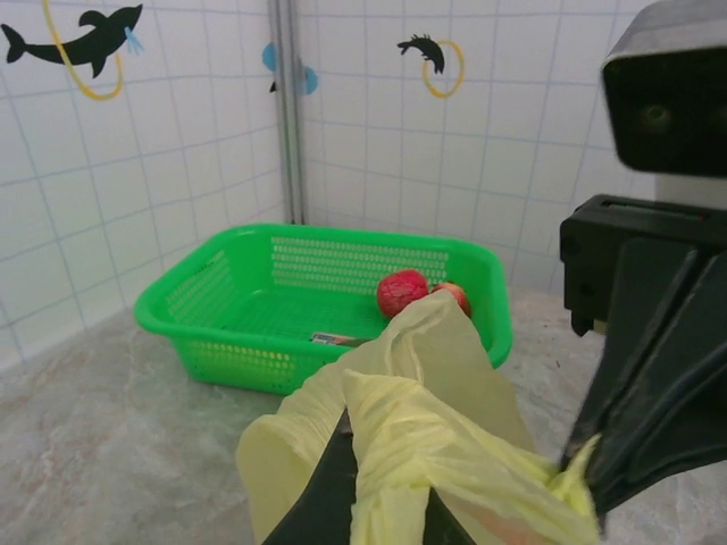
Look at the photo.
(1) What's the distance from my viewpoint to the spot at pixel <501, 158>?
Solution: 0.692 m.
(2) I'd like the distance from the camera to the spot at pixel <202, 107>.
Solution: 0.686 m.
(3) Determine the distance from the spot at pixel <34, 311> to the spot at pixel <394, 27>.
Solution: 0.645 m.
